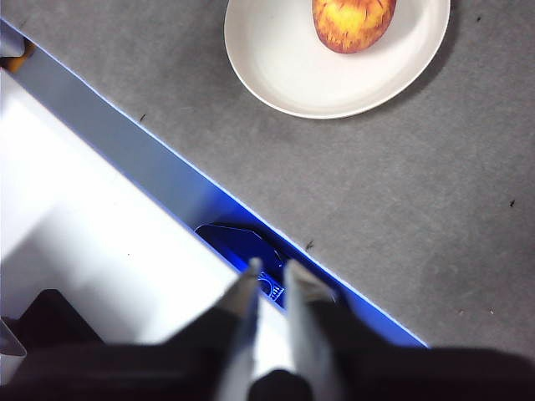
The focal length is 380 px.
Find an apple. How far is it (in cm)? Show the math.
Pixel: (349, 25)
Opposite edges: (315, 26), (387, 26)
Size in pixels = 387 - 315 = 72 px
Physical size ≈ 5.8 cm
Distance = focal length * physical size / size in pixels = 380 * 5.8 / 72 = 30.6 cm
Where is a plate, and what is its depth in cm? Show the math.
Pixel: (279, 58)
Opposite edges: (229, 59), (431, 59)
Size in pixels = 431 - 229 = 202 px
Physical size ≈ 17.9 cm
Distance = focal length * physical size / size in pixels = 380 * 17.9 / 202 = 33.7 cm
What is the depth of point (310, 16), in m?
0.367
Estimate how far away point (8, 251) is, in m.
0.397
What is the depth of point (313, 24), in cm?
36.5
